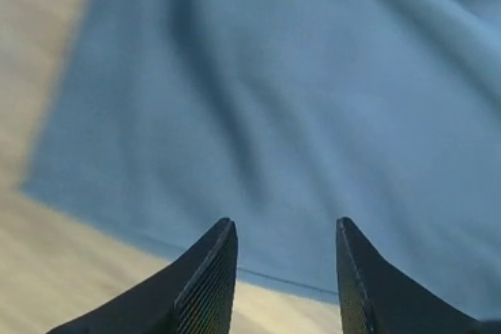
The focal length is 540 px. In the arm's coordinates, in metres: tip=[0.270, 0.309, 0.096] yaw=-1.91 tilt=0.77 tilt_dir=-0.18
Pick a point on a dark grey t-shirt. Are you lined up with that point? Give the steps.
Dark grey t-shirt: pixel (439, 102)
Spot straight below the gripper: (318, 185)
Error right in the image ≈ 0.050 m
Error up in the image ≈ 0.035 m
Image right, in the arm's axes = (cos(yaw), sin(yaw)) = (cos(-1.91), sin(-1.91)) = (-0.333, -0.943)
Image up, in the arm's axes = (-sin(yaw), cos(yaw)) = (0.943, -0.333)
Move = error right · image right + error up · image up = 0.050 · (-0.333, -0.943) + 0.035 · (0.943, -0.333) = (0.016, -0.059) m
New position = tip + move = (0.270, 0.309) + (0.016, -0.059) = (0.286, 0.250) m
Distance to move = √(0.016² + (-0.059)²) = 0.061 m
Lined up (within 0.02 m)? 0.061 ≥ 0.02, so no
